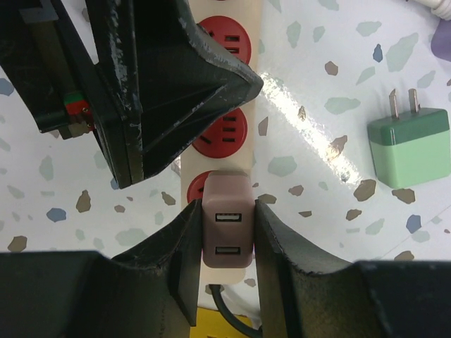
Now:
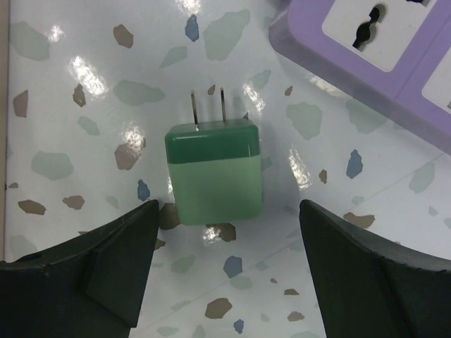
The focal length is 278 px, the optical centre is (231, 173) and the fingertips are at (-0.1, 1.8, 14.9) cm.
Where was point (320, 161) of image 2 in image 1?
out of view
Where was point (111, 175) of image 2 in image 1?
[323, 166]
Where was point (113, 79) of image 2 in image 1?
[324, 98]
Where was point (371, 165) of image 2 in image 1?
out of view
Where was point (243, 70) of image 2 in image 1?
[415, 74]
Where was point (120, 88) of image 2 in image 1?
[329, 103]
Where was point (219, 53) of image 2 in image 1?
[397, 66]
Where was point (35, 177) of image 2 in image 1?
[270, 176]
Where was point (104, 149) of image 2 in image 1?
[318, 148]
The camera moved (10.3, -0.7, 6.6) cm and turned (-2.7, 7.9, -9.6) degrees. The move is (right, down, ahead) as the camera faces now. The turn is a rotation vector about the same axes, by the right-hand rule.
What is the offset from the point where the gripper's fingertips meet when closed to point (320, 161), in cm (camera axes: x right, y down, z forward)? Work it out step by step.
In image 1: out of view, so can't triangulate
Estimated depth ~ 15.0 cm
Right of the camera = (x - centre x) * depth / focal length = (320 - 231) * 15.0 / 278 = 4.8 cm
Down from the camera = (y - centre y) * depth / focal length = (161 - 173) * 15.0 / 278 = -0.6 cm
From the fingertips = (right, down, depth) - fingertips = (4.8, -0.6, 15.0) - (-0.1, 1.8, 14.9) = (4.9, -2.4, 0.1) cm
Between the fingers? no
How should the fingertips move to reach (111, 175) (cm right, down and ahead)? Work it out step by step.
In image 1: (323, 166)
Lens distortion: small
Corrected for the turn = (323, 166) rotated by (2.7, -7.9, 9.6) degrees = (283, 165)
Shift in x = 283 - 111 = 172 px
Pixels from centre = 283 - 231 = 52 px
Depth = (focal length * move right - pixels from centre * move ahead) / shift = (278 * 10.3 - 52 * 6.6) / 172 = (2863.4 - 343.2) / 172 = 2520.2 / 172 = 14.7 cm
Right of the camera = (x - centre x) * depth / focal length = (111 - 231) * 14.7 / 278 = -6.3 cm
Down from the camera = (y - centre y) * depth / focal length = (175 - 173) * 14.7 / 278 = 0.1 cm
From the fingertips = (right, down, depth) - fingertips = (-6.3, 0.1, 14.7) - (-0.1, 1.8, 14.9) = (-6.2, -1.7, -0.2) cm
Between the fingers? no
